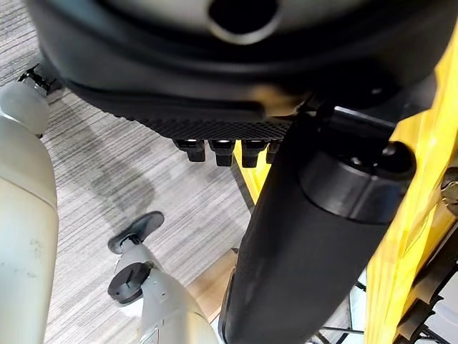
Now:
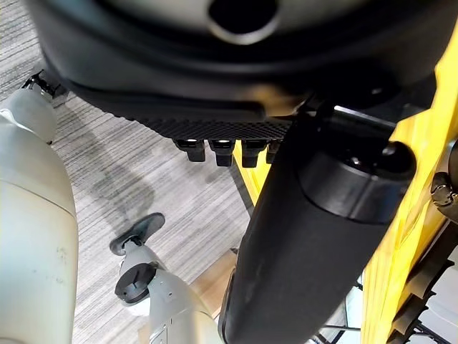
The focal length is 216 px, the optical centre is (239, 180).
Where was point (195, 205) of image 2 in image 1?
[195, 203]
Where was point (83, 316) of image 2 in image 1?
[82, 314]
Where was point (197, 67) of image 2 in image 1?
on the gripper
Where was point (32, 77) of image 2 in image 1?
[27, 72]
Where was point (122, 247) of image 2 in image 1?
[120, 245]
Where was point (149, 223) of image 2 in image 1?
[148, 221]
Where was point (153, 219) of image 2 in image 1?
[152, 217]
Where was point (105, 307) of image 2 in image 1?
[104, 305]
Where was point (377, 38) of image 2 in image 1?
on the gripper
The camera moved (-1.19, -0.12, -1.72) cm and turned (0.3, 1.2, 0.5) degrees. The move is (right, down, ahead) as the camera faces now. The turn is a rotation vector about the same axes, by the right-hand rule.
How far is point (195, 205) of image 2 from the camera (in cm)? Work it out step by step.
In image 1: (195, 203)
Lens distortion: small
Corrected for the turn = (195, 203) rotated by (-0.3, -1.2, -0.5) degrees = (190, 205)
Disparity in x = 190 - 195 = -5 px, too small to triangulate
Depth by eye ≈ 76.9 cm
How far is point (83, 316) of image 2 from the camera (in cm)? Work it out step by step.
In image 1: (82, 314)
Lens distortion: small
Corrected for the turn = (82, 314) rotated by (-0.3, -1.2, -0.5) degrees = (76, 319)
Disparity in x = 76 - 83 = -7 px, too small to triangulate
Depth by eye ≈ 70.0 cm
